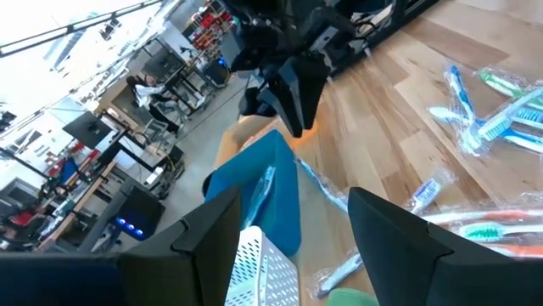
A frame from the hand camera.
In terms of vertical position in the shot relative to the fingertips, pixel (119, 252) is further down.
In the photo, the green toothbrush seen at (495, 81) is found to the right of the gripper.
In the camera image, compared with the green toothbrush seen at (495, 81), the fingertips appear lower.
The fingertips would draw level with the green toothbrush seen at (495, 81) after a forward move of 263 mm.
